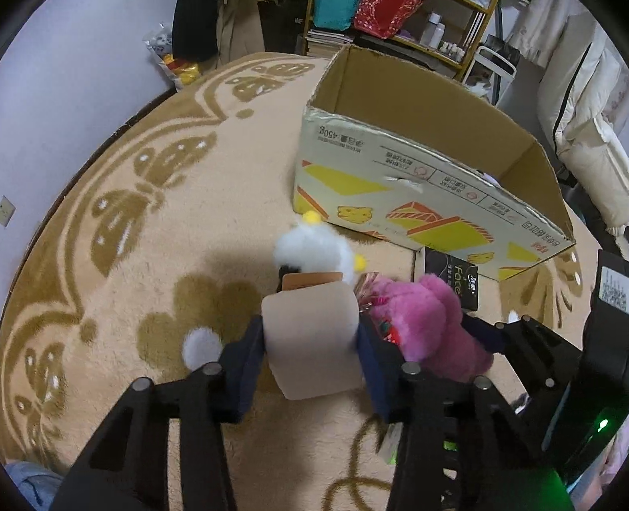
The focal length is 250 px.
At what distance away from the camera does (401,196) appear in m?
0.16

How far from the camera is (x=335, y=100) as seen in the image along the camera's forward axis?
22.9 cm

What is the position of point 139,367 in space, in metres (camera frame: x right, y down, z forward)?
(-0.134, 0.086, 0.140)

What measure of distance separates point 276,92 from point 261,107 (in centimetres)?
5.4

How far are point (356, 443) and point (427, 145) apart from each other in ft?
1.03

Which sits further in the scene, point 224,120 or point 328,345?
point 224,120

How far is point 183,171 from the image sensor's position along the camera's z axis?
21.9cm

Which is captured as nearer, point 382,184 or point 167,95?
point 382,184

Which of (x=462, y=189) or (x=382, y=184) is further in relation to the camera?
(x=382, y=184)

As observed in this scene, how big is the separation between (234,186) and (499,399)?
0.24 meters

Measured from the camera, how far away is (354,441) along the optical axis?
0.478ft

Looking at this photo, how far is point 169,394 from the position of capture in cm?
6.6

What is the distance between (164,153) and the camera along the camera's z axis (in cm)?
23.9

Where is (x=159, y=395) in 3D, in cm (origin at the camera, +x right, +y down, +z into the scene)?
(-5.5, 4.9, 6.4)

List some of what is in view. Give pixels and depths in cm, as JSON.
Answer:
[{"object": "beige cushion", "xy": [313, 337], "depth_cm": 10.9}, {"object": "cardboard box", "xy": [415, 189], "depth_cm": 14.6}]

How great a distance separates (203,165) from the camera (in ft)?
0.74

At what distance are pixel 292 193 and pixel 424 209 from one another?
12.0cm

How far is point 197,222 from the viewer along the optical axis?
199 millimetres
